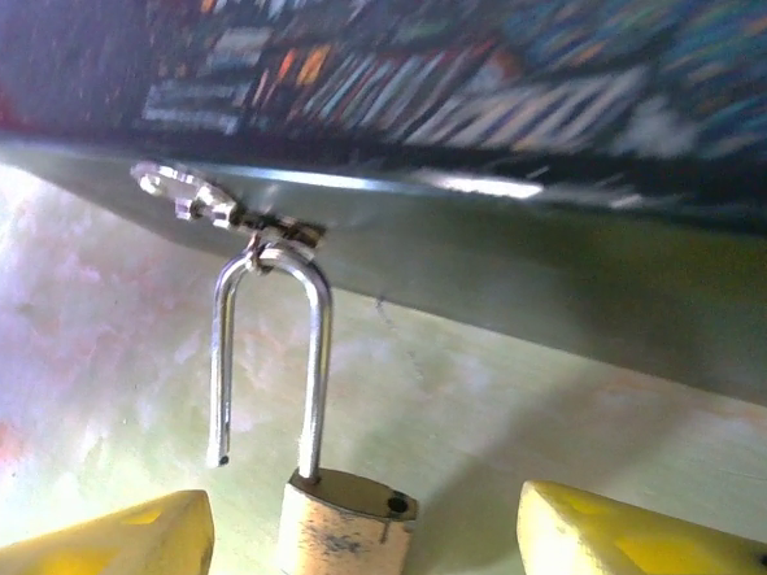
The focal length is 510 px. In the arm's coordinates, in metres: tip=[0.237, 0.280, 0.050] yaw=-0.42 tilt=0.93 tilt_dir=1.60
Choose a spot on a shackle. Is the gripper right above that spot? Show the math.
Shackle: at (275, 256)
Where the gripper would land: (417, 509)
Gap right in the picture ~ -0.005 m
Gap up in the picture ~ 0.044 m
Picture right, in the arm's axes = (cos(yaw), sin(yaw)) = (cos(-0.42), sin(-0.42)) = (0.913, -0.408)
Picture up, in the arm's axes = (-sin(yaw), cos(yaw)) = (0.408, 0.913)
Move = gap right * picture right + gap up * picture up = -0.005 * (0.913, -0.408) + 0.044 * (0.408, 0.913) = (0.013, 0.042) m
New position = tip + move = (0.237, 0.280) + (0.013, 0.042) = (0.250, 0.322) m
Length of the move = sqrt(0.013**2 + 0.042**2) = 0.044 m
Lined up (within 0.02 m)? 0.044 >= 0.02, so no
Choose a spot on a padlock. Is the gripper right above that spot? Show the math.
Padlock: at (347, 525)
Where the gripper would land: (417, 509)
Gap right in the picture ~ -0.014 m
Gap up in the picture ~ -0.004 m
Picture right, in the arm's axes = (cos(yaw), sin(yaw)) = (cos(-0.42), sin(-0.42)) = (0.913, -0.408)
Picture up, in the arm's axes = (-sin(yaw), cos(yaw)) = (0.408, 0.913)
Move = gap right * picture right + gap up * picture up = -0.014 * (0.913, -0.408) + (-0.004) * (0.408, 0.913) = (-0.014, 0.002) m
New position = tip + move = (0.237, 0.280) + (-0.014, 0.002) = (0.223, 0.282) m
Length of the move = sqrt((-0.014)**2 + 0.002**2) = 0.014 m
Lined up (within 0.02 m)? 0.014 < 0.02, so yes
